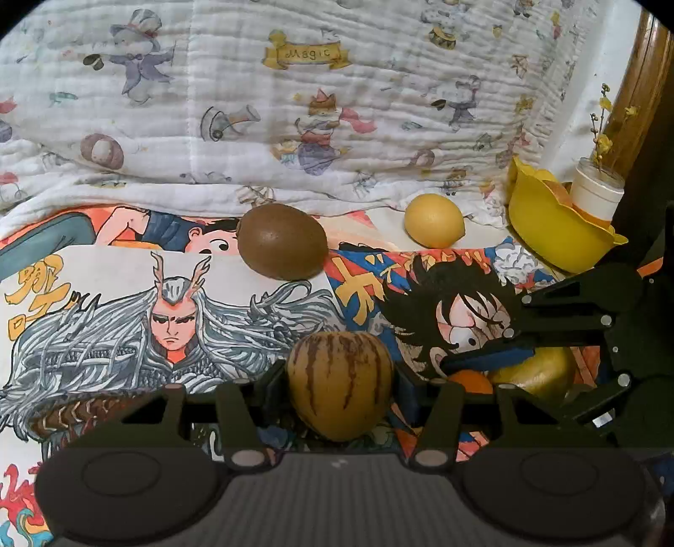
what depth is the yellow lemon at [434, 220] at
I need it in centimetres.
28.8 centimetres
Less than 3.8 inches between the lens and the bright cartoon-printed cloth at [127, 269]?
no
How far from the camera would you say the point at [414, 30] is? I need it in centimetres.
19.7 centimetres
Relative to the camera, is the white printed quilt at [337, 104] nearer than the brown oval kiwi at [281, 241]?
no
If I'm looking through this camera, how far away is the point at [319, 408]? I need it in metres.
0.125 metres
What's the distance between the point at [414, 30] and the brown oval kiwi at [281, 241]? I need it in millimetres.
223 millimetres
